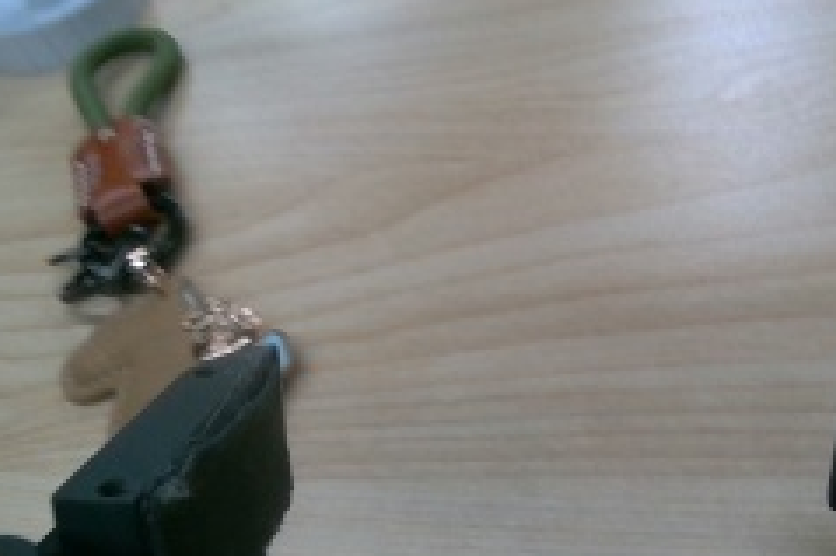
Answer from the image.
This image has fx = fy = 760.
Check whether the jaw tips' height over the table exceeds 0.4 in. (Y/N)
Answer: Y
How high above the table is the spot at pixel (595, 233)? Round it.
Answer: 0 in
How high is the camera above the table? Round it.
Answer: 5 in
